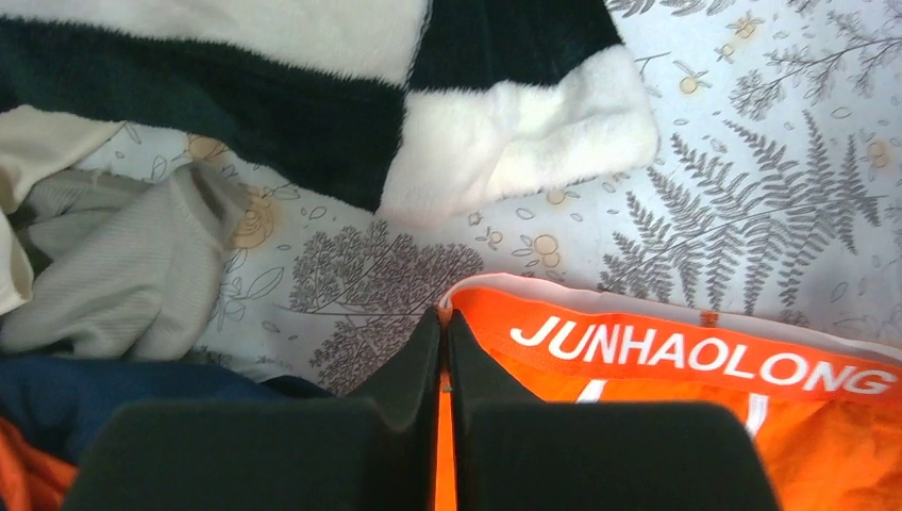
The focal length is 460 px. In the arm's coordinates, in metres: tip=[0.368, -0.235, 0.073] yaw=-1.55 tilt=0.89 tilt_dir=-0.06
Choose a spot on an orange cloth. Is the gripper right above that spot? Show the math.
Orange cloth: pixel (35, 476)
Spot straight below the gripper: (434, 301)
Gap right in the picture ~ -0.144 m
Gap up in the picture ~ -0.059 m
Picture right, in the arm's axes = (cos(yaw), sin(yaw)) = (cos(-1.55), sin(-1.55)) = (0.021, -1.000)
Picture up, in the arm's axes = (-sin(yaw), cos(yaw)) = (1.000, 0.021)
Move = gap right * picture right + gap up * picture up = -0.144 * (0.021, -1.000) + (-0.059) * (1.000, 0.021) = (-0.062, 0.143) m
Target = tip + move = (0.368, -0.235) + (-0.062, 0.143) = (0.306, -0.092) m
Length of the move = sqrt((-0.062)**2 + 0.143**2) = 0.156 m
Lined up (within 0.02 m)? 0.156 >= 0.02, so no
